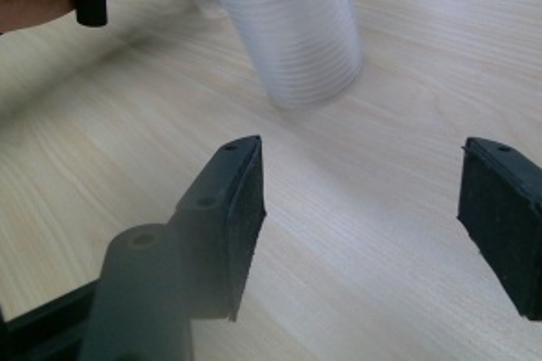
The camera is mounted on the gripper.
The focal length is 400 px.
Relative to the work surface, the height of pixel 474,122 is 0.0 cm.
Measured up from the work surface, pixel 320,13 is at 5.6 cm.
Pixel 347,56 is 2.2 cm above the work surface.
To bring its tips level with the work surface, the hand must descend 7.9 cm.
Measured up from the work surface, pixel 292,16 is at 6.1 cm.
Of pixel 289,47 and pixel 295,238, pixel 289,47 is higher.
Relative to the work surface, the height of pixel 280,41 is 4.9 cm.
